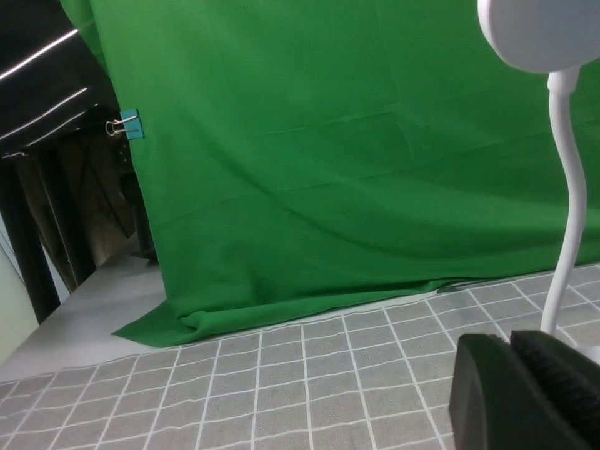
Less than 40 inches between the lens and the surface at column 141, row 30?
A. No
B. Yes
B.
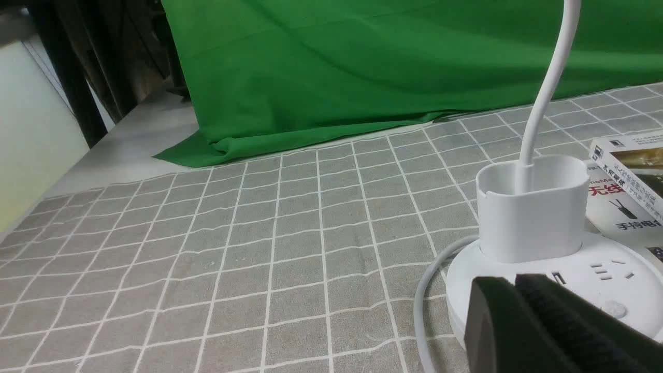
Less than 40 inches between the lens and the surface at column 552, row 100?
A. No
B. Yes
B.
